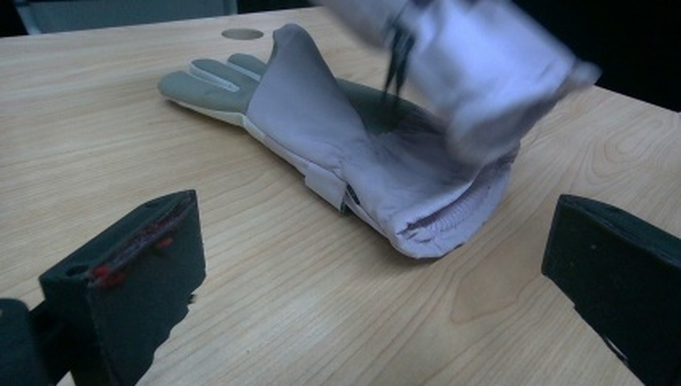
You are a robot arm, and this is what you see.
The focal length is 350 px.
Estimate the distance between the camera and the point at (346, 118).
20.7cm.
Please tell me the depth of the point at (118, 61) as seen from the camera.
32.6cm.
farther from camera: the point at (177, 272) or the point at (440, 283)?
The point at (440, 283).
How far from the camera would you say the held glove at (473, 65) is?
14.7cm.
How far is the point at (550, 137) from where the picture was taken?
27.7cm.
Checking: how far is the point at (514, 100) from my camera right now?
14.2cm.
What's the depth to the point at (471, 333)?
13.9cm.
